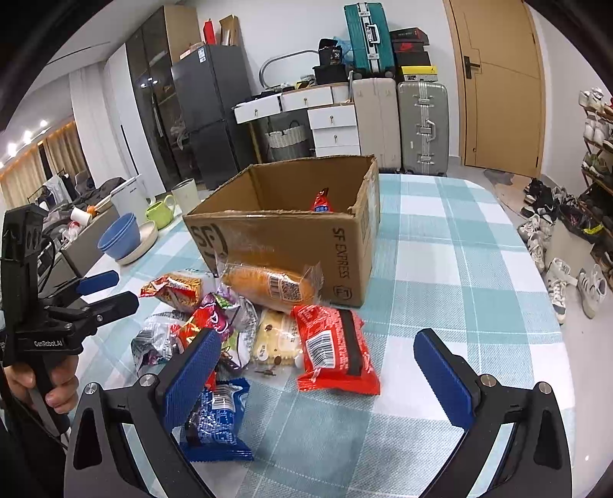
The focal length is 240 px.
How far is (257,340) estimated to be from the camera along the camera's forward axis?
196mm

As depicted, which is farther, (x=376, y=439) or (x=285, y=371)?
(x=285, y=371)

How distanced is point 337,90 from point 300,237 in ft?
5.40

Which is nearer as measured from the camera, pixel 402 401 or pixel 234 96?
pixel 402 401

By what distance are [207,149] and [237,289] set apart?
217.4 cm

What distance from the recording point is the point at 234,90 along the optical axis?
1559 mm

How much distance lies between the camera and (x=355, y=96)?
1272 millimetres

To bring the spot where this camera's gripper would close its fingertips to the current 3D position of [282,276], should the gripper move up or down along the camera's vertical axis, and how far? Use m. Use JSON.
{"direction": "up", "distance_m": 0.028}

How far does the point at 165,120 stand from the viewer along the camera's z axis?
5.747 ft

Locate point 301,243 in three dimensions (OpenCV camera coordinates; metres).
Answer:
(-0.013, -0.018, 0.190)

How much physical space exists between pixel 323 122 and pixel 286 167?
1459 mm

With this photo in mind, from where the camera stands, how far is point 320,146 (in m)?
1.62

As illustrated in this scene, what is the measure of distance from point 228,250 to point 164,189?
2984mm

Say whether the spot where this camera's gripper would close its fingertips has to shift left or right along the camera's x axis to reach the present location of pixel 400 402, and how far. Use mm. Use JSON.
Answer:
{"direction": "right", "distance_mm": 61}

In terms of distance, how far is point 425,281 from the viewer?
0.24 meters

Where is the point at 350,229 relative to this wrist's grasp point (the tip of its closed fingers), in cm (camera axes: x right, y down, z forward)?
(2.2, -6.2, 3.8)

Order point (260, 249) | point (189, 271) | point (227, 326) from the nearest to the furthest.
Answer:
point (227, 326) → point (260, 249) → point (189, 271)

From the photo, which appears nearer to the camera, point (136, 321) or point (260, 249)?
point (260, 249)

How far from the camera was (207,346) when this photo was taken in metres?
0.09

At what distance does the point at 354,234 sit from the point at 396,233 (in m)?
0.17

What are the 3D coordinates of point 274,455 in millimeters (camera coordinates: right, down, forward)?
(-32, 140, 129)

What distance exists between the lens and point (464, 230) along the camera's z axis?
0.955ft

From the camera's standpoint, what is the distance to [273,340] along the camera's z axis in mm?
194

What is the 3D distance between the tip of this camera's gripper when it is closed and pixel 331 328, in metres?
0.04

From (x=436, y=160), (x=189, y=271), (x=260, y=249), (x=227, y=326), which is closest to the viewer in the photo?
(x=227, y=326)

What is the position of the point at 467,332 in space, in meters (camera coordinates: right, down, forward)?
(0.137, 0.062, 0.179)

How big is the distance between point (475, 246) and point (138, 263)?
1.970 feet
